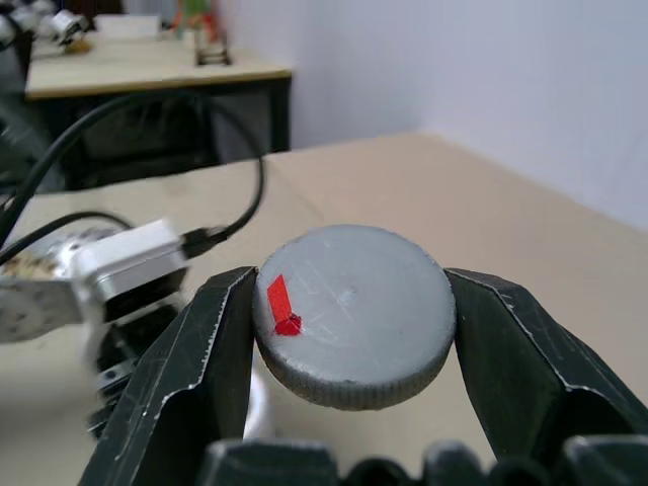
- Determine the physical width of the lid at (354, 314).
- To grasp the lid at (354, 314), the gripper must open about 4.5 cm.
